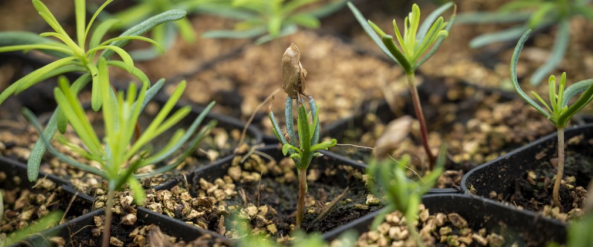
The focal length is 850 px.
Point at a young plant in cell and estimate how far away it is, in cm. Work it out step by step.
Location: (303, 125)
Endpoints: (293, 43), (300, 225)
Apparent span = √((300 − 293)² + (225 − 43)²) = 182 px
True span ≈ 4.1 cm
Depth = focal length × true span / apparent span = 850 × 4.1 / 182 = 19.1 cm
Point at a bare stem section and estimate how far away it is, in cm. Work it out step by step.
Location: (420, 117)
Endpoints: (408, 73), (432, 169)
Apparent span = √((432 − 408)² + (169 − 73)²) = 99 px
True span ≈ 2.5 cm
Depth = focal length × true span / apparent span = 850 × 2.5 / 99 = 21.5 cm
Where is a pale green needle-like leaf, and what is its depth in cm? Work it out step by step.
Location: (514, 74)
Endpoints: (519, 40), (546, 117)
Apparent span = √((546 − 519)² + (117 − 40)²) = 82 px
True span ≈ 1.8 cm
Depth = focal length × true span / apparent span = 850 × 1.8 / 82 = 18.7 cm
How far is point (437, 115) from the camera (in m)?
0.269
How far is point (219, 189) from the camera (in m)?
0.216
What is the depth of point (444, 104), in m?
0.276
